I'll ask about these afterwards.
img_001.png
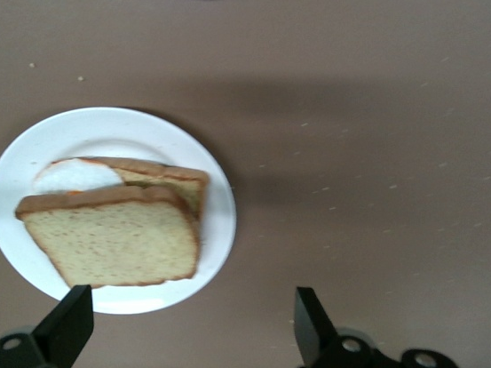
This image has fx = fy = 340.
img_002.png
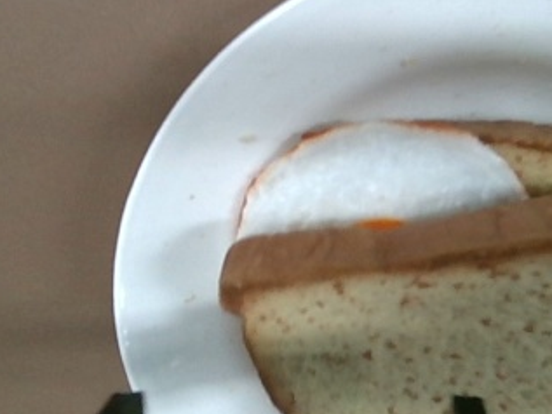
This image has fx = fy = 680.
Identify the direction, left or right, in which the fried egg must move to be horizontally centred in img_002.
left
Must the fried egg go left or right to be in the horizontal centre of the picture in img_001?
right
